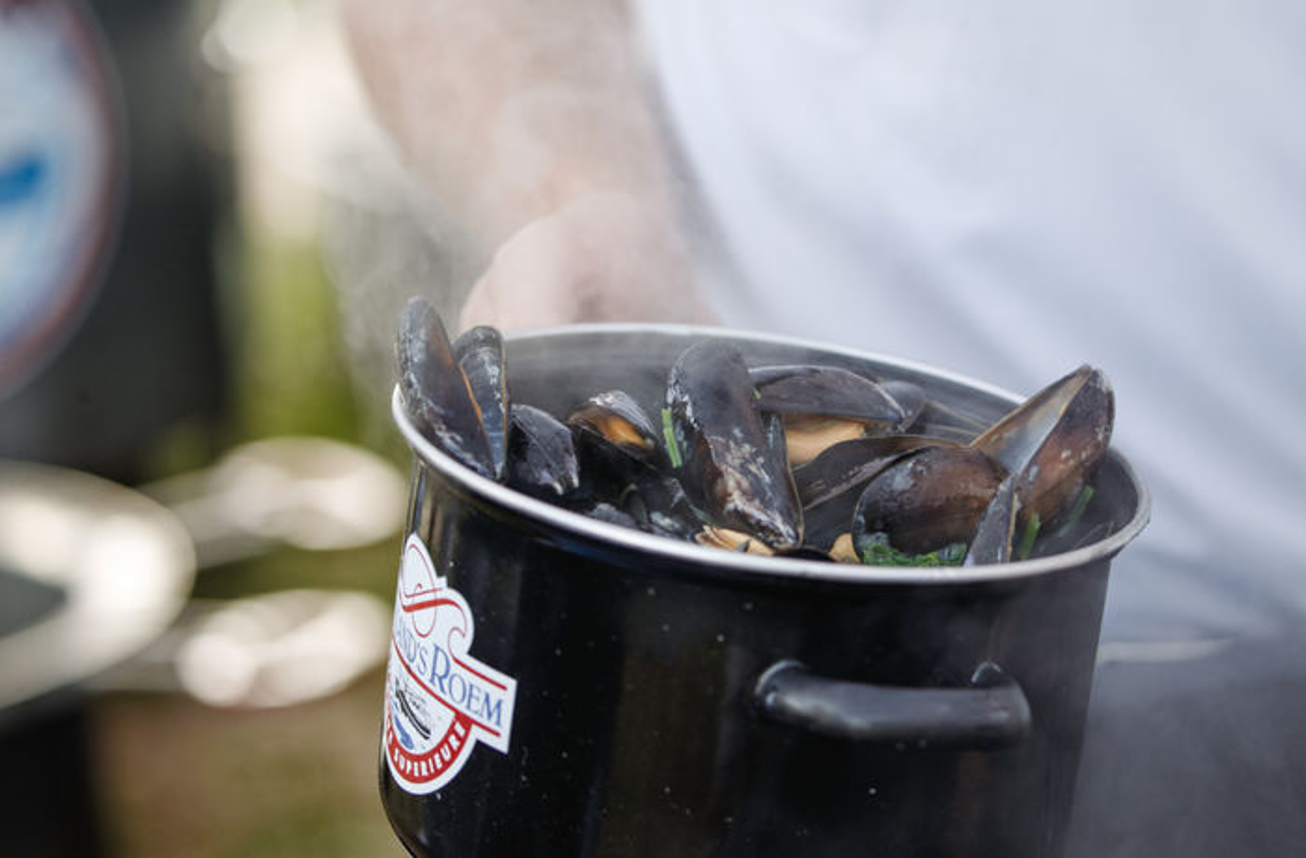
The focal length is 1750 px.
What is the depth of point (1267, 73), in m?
0.68
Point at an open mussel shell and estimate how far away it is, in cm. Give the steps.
Location: (730, 446)
Endpoints: (689, 347), (775, 547)
Size in the image = sqrt((775 - 689)^2 + (547 - 347)^2) = 218 px
Physical size ≈ 6.5 cm
Depth = focal length * physical size / size in the image = 1750 * 6.5 / 218 = 52.2 cm
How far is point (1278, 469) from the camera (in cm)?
73.7
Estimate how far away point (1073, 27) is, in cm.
71.9
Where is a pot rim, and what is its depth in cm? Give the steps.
Location: (737, 558)
Endpoints: (396, 424), (1135, 536)
Size in the image = sqrt((1135 - 396)^2 + (536 - 424)^2) = 747 px
Physical size ≈ 18.2 cm
Depth = focal length * physical size / size in the image = 1750 * 18.2 / 747 = 42.6 cm
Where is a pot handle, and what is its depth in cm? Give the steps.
Location: (896, 707)
Endpoints: (754, 698), (1028, 717)
Size in the image = sqrt((1028 - 754)^2 + (717 - 698)^2) = 275 px
Physical size ≈ 6.7 cm
Depth = focal length * physical size / size in the image = 1750 * 6.7 / 275 = 42.6 cm
